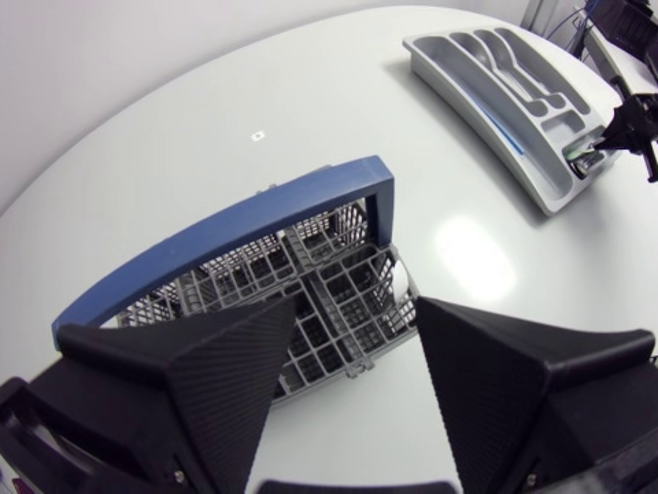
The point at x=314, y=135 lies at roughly 41.3 cm from the camera.
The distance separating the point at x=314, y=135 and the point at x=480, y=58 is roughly 34.8 cm.
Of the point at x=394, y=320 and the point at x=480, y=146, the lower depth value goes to the point at x=394, y=320.
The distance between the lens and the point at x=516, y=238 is 34.0 cm.
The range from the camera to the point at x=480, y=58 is 44.0 cm.
